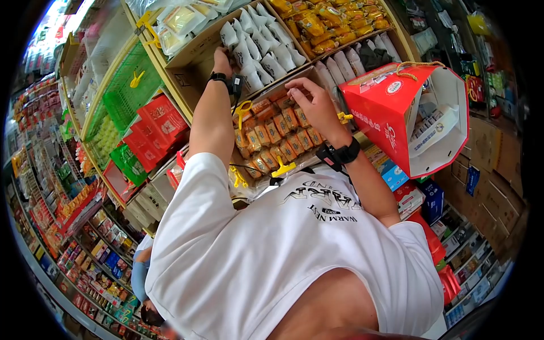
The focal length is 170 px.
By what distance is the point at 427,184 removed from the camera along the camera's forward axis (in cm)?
101.2

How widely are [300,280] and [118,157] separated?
806 millimetres

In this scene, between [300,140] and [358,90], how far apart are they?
276 millimetres

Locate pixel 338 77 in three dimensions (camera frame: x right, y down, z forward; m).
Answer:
(0.247, -0.292, 0.538)

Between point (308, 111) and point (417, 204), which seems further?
point (417, 204)

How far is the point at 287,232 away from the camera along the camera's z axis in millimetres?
225

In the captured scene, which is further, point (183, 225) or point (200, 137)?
point (200, 137)

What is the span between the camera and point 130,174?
1.867 feet

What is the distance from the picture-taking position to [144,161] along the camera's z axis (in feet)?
1.86

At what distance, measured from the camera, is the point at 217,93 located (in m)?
0.36

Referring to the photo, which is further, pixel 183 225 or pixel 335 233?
pixel 335 233

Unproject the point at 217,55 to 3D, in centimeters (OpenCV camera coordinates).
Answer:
(-15.5, -31.4, 43.8)

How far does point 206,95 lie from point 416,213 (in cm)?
171.1

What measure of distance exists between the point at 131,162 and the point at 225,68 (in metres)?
0.58

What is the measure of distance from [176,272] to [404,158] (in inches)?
16.35

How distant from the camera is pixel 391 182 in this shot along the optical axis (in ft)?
3.52

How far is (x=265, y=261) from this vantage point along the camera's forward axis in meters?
0.18

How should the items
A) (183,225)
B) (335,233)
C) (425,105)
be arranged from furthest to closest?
(425,105) → (335,233) → (183,225)

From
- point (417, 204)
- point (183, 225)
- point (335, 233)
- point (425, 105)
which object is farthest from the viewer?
point (417, 204)

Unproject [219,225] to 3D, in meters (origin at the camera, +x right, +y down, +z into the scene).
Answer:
(-0.065, 0.086, 0.212)

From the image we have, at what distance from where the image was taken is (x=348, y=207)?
0.29m

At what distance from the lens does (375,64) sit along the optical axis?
18.57 inches

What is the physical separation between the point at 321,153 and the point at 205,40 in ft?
1.71
